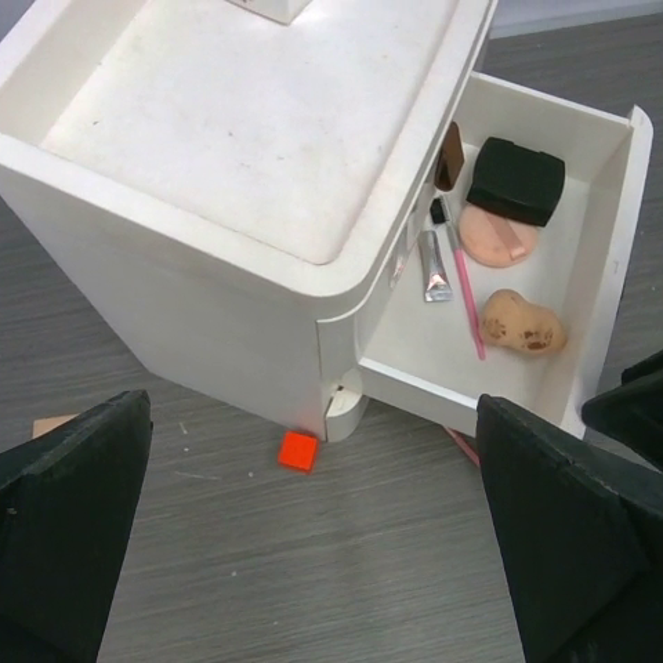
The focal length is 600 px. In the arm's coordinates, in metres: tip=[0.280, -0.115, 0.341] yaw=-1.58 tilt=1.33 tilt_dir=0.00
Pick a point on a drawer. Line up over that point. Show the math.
Drawer: at (579, 235)
Spot straight below the gripper: (322, 555)
Gap right in the image ≈ 0.194 m
Gap up in the image ≈ 0.218 m
Image right, in the arm's axes = (cos(yaw), sin(yaw)) = (cos(-1.58), sin(-1.58)) = (-0.009, -1.000)
Image up, in the arm's axes = (-sin(yaw), cos(yaw)) = (1.000, -0.009)
Move = gap right * image right + gap up * image up = 0.194 * (-0.009, -1.000) + 0.218 * (1.000, -0.009) = (0.216, -0.196) m
Goal = tip + move = (0.280, -0.115) + (0.216, -0.196) = (0.496, -0.311) m
Length of the move = sqrt(0.216^2 + (-0.196)^2) = 0.292 m
Lined up before moving (within 0.02 m)? 0.292 >= 0.02, so no
